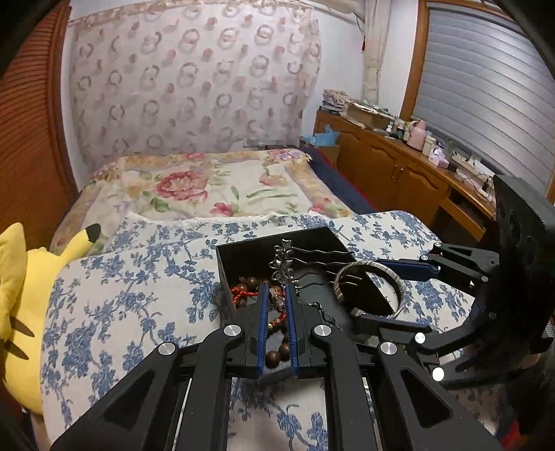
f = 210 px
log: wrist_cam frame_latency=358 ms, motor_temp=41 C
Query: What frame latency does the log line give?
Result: 358 ms
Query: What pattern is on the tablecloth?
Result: Blue flowers and leaves on white
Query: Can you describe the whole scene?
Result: A black robotic gripper reaches over an open black box holding beads and silver jewelry, on a table covered with a patterned cloth. A yellow plush item sits at the left, and a bed with a floral cover is behind the table. At the back are a pale patterned curtain and a wooden cabinet, with a window blind on the right.
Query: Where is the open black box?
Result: It is on the table covered with the patterned cloth.
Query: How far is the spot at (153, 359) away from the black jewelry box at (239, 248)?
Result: Around 0.155 m.
